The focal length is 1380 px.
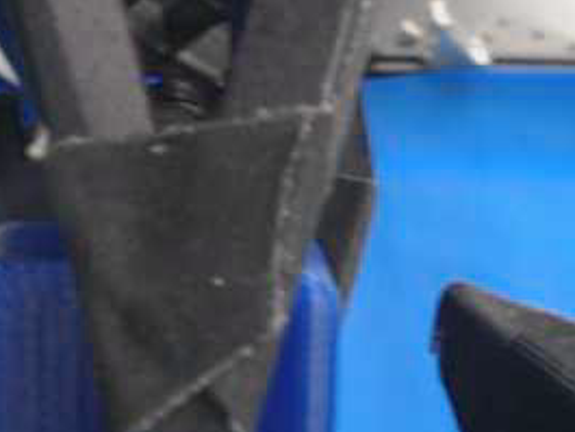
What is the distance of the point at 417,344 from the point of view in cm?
54.1

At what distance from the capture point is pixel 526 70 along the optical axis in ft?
2.101

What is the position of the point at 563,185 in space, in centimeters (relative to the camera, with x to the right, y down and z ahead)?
(12.0, -1.3, 61.9)

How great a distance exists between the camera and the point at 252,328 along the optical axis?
0.110m

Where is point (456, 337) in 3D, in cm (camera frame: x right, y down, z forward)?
(1.9, 1.4, 15.7)

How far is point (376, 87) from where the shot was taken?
2.093ft

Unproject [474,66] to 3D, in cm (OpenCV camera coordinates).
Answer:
(8.5, -6.8, 64.4)

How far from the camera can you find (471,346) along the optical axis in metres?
0.151

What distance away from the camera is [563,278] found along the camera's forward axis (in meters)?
0.575

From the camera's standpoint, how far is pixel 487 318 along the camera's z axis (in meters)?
0.145

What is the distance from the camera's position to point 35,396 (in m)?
0.129

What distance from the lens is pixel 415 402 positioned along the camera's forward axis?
51.7cm
